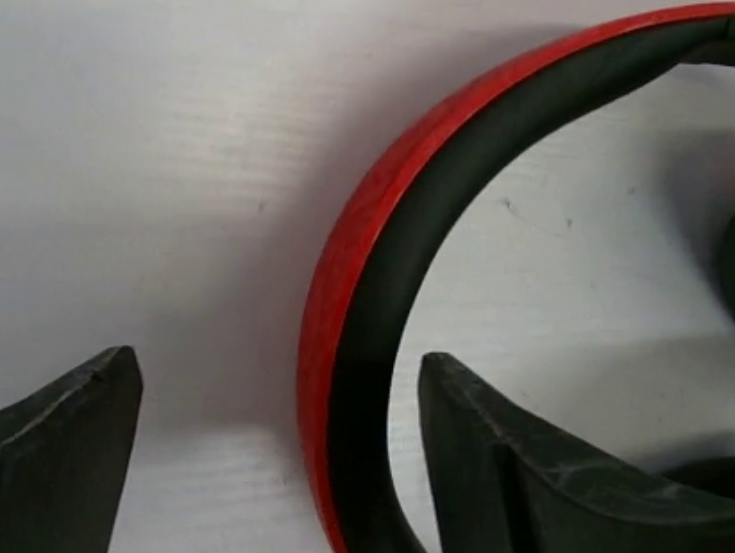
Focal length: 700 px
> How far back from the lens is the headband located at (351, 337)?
14 centimeters
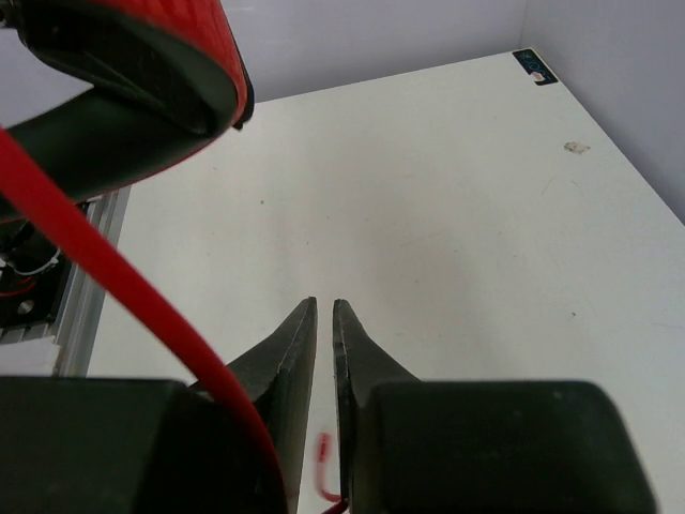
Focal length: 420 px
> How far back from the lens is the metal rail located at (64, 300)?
53 centimeters
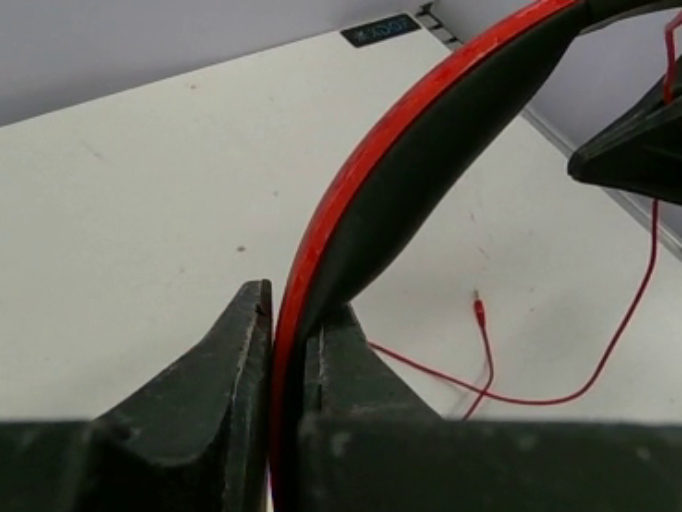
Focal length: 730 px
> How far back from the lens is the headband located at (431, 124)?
12 centimeters
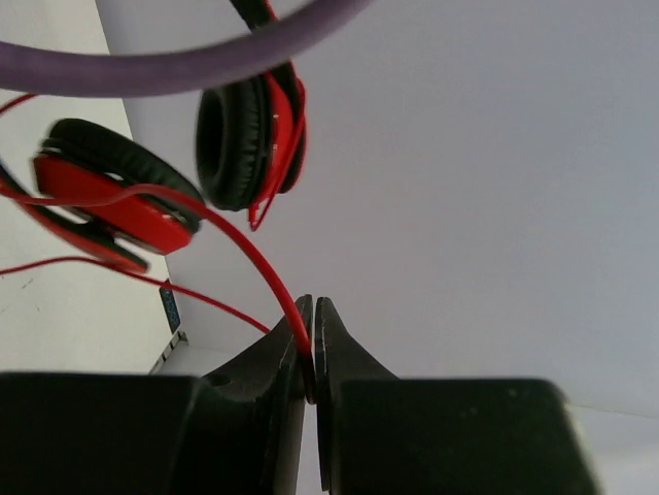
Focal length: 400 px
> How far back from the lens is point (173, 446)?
3 centimeters
